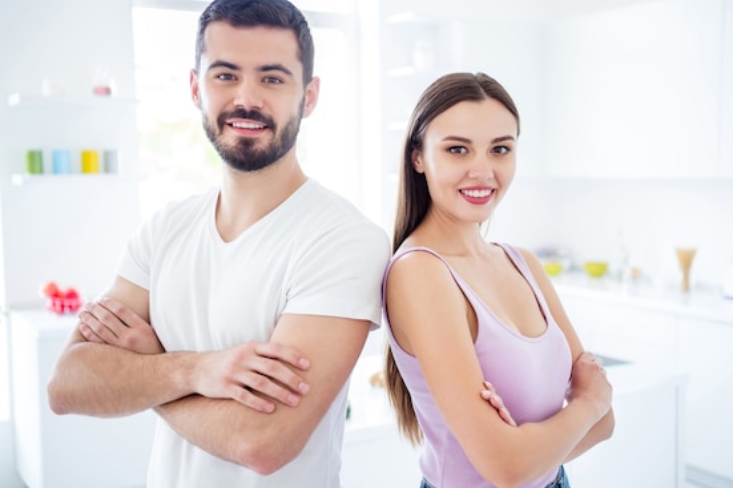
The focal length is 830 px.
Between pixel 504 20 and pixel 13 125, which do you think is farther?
pixel 504 20

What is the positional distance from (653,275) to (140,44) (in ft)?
10.5

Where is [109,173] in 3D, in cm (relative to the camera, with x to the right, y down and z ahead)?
(-128, -35, 419)

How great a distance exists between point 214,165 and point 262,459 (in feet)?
12.6

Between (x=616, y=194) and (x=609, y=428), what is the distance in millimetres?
3736

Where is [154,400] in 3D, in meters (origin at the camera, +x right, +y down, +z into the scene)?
(-0.38, 0.28, 1.48)

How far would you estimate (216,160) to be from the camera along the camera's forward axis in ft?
16.3

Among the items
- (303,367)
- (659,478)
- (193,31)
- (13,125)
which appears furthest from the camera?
(193,31)

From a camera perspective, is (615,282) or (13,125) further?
(615,282)

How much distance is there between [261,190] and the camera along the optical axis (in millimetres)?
1530

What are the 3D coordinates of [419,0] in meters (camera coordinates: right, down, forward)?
(0.33, -1.51, 5.17)

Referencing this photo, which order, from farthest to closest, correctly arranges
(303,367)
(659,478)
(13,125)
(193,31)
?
(193,31) → (13,125) → (659,478) → (303,367)

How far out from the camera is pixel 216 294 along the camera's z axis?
1.47m

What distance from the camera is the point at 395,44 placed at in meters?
5.19

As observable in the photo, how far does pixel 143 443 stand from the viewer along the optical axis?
3772 millimetres

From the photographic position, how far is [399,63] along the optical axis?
5.22 m

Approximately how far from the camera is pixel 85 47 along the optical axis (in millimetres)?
4186

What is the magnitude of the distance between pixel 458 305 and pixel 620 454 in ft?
5.29

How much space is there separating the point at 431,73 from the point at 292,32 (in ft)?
11.8

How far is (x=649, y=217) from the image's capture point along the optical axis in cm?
497

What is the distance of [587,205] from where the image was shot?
5.43 meters

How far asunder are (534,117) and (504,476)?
4.18m

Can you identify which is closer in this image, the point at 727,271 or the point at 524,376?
the point at 524,376
